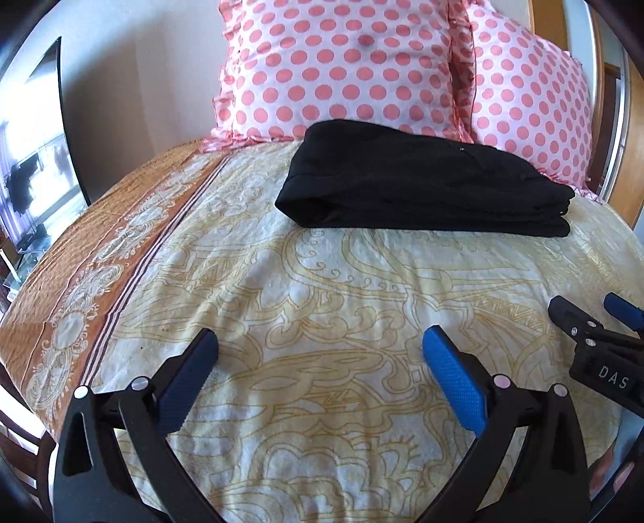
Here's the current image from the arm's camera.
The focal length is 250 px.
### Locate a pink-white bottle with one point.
There isn't a pink-white bottle in this view.

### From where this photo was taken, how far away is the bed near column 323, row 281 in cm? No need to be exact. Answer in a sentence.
The bed near column 323, row 281 has a depth from the camera of 14 centimeters.

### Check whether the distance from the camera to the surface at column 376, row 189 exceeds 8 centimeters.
Yes.

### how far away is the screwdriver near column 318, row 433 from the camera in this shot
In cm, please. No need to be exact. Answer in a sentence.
I can't tell, because I don't see any screwdriver.

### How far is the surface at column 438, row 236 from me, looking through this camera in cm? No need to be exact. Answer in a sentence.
The distance from the camera to the surface at column 438, row 236 is 18 centimeters.

